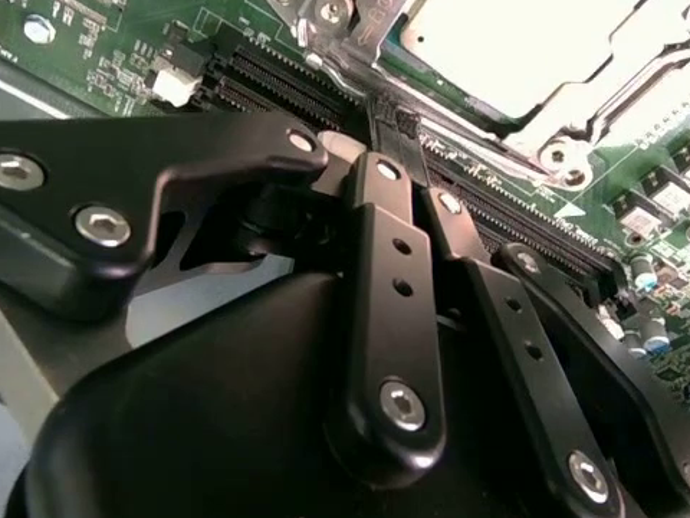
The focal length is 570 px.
How far is the spot at column 393, row 17 from where the picture was taken? (in inches) Reply in plain English.
By my estimate, the spot at column 393, row 17 is 5.1 in from the camera.
which is nearer, the spot at column 351, row 512 or the spot at column 249, row 10
Reply in plain English.
Of the spot at column 351, row 512 and the spot at column 249, row 10, the one in front from the camera's view is the spot at column 351, row 512.
Answer this for the image: the spot at column 480, row 199 closer to the camera than the spot at column 178, row 101? (yes/no)
no
Camera distance of the spot at column 74, row 335? (in inches) Reply in plain English.
The spot at column 74, row 335 has a depth from the camera of 2.9 in.
Camera-to-spot at column 288, row 161 range? (in inches) Reply in plain English.
The z-distance from the camera to the spot at column 288, row 161 is 4.3 in.
If you measured straight from the spot at column 351, row 512 to the spot at column 480, row 199 with a ruler, what would you get? (in inches) Reply in plain English.
distance from the spot at column 351, row 512 to the spot at column 480, row 199 is roughly 5.0 in
Tell me the distance between the spot at column 178, row 101 and the spot at column 74, row 335. (in inches) Reply in plain English.
The vector from the spot at column 178, row 101 to the spot at column 74, row 335 has a length of 3.4 in.
I'm wondering how far the spot at column 249, row 10 is from the spot at column 288, row 161. (in inches) Reply in plain English.
A string stretched from the spot at column 288, row 161 to the spot at column 249, row 10 would measure 2.2 in.
